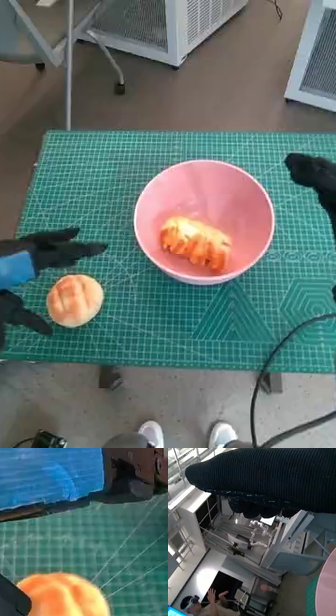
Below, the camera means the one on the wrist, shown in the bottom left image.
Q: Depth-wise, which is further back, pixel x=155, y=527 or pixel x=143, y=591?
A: It's pixel x=155, y=527.
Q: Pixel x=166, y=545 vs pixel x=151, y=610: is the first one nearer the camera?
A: No
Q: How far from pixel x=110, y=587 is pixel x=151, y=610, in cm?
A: Estimated: 3.8 cm.
